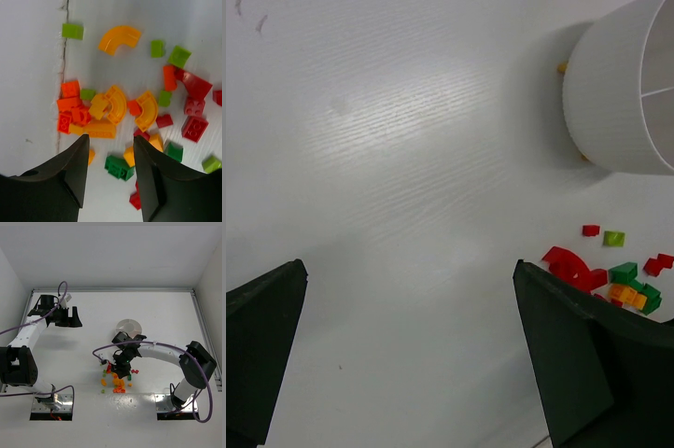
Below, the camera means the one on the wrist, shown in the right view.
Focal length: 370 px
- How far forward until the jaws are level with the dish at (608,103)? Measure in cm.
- 16.8 cm.
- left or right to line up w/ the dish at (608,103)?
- Right.
